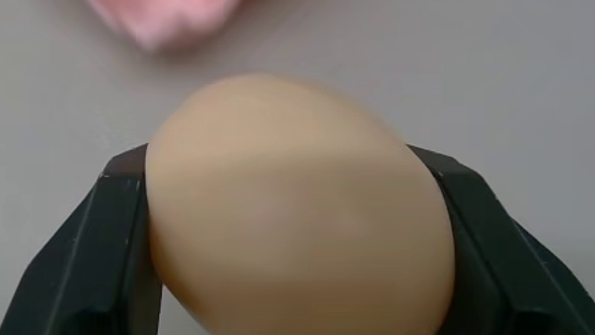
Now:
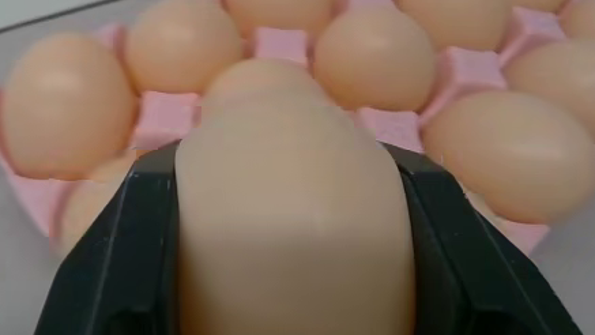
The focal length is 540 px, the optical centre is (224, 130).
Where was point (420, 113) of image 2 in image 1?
out of view
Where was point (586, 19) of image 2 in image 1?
out of view
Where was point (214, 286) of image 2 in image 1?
moved
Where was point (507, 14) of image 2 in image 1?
out of view
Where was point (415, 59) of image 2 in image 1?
out of view
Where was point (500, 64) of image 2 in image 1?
out of view
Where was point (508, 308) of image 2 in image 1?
on the gripper
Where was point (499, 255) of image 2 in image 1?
on the gripper
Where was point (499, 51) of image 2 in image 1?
out of view
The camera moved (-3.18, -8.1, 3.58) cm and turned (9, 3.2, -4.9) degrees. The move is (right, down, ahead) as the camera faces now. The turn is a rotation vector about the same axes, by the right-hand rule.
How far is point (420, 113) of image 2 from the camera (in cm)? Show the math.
In image 1: out of view, so can't triangulate
Estimated depth ~ 16.6 cm
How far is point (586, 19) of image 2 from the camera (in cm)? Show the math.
In image 1: out of view, so can't triangulate
Estimated depth ~ 19.8 cm
